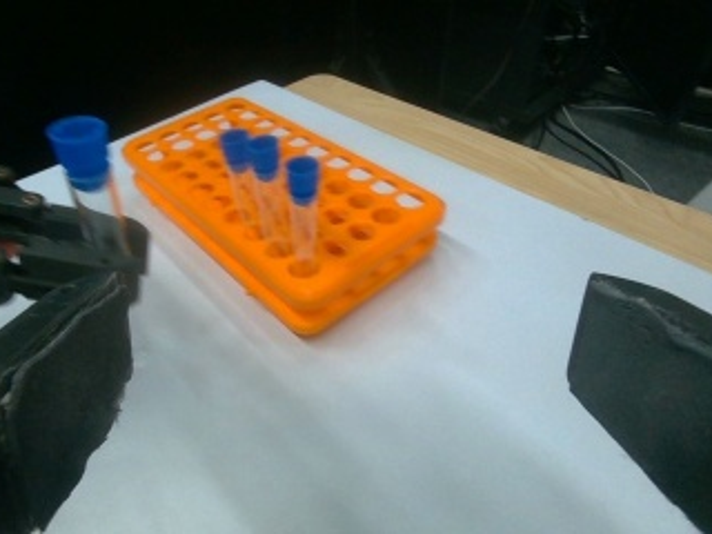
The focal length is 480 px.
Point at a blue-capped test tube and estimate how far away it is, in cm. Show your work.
Location: (76, 134)
Opposite edges: (71, 117), (123, 252)
Size in the image = sqrt((123 - 71)^2 + (252 - 117)^2) = 145 px
Actual size ≈ 4.8 cm
Distance from the camera = focal length * actual size / size in the image = 480 * 4.8 / 145 = 15.9 cm
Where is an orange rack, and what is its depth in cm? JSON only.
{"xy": [381, 216], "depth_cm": 30.8}
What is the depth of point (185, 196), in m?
0.336
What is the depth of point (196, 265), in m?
0.353
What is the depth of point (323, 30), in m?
1.483
